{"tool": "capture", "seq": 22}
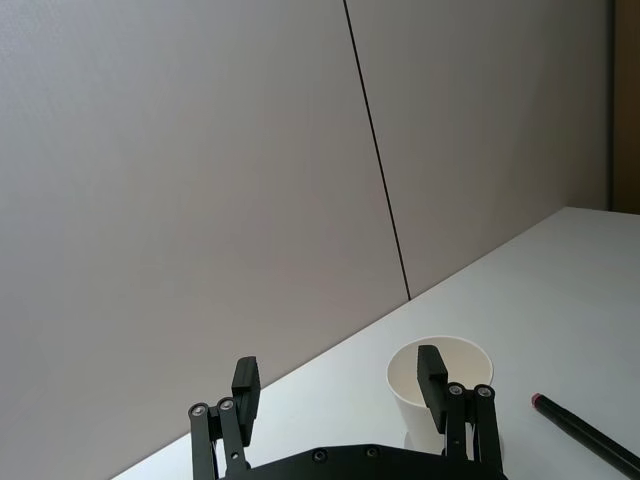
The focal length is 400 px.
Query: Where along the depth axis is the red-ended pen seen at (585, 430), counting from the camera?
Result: Roughly 346 mm.
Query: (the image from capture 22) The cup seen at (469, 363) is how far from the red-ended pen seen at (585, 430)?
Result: Roughly 118 mm.
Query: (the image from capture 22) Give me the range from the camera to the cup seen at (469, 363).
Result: Roughly 349 mm.
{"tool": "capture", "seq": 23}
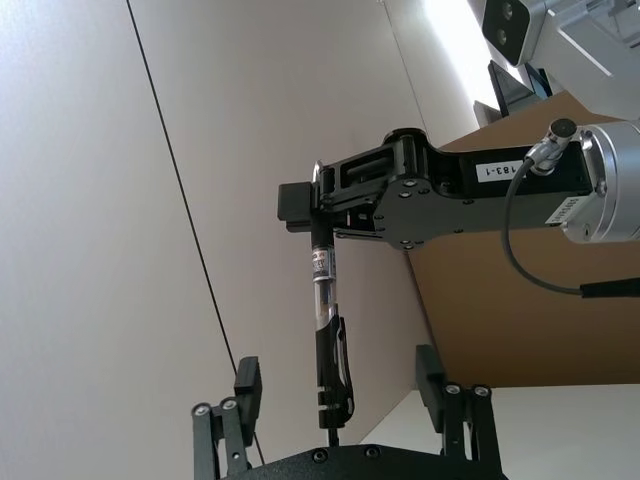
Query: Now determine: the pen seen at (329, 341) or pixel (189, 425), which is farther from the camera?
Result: Pixel (189, 425).
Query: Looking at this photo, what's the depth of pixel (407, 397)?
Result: Roughly 863 mm.
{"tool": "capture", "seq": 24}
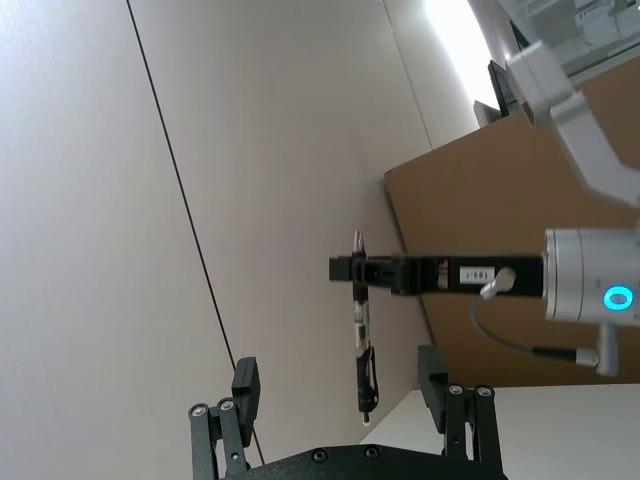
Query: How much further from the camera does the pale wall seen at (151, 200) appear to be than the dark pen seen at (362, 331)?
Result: Roughly 243 mm.
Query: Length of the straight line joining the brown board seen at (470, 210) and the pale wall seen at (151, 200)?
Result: Roughly 667 mm.
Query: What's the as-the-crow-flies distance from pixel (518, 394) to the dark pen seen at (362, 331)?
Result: Roughly 641 mm.
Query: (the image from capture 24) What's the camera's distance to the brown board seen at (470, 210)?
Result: Roughly 889 mm.
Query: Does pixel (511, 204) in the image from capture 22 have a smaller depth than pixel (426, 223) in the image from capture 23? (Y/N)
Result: N.
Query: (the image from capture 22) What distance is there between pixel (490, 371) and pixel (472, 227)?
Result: Roughly 413 mm.
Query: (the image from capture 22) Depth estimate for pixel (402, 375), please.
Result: Roughly 350 mm.
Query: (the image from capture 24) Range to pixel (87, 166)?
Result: Roughly 498 mm.
